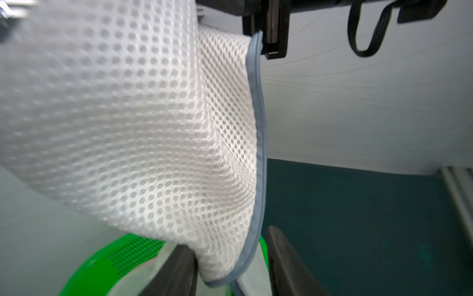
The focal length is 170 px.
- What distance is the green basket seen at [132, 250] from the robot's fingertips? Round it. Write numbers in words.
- Forty-one centimetres
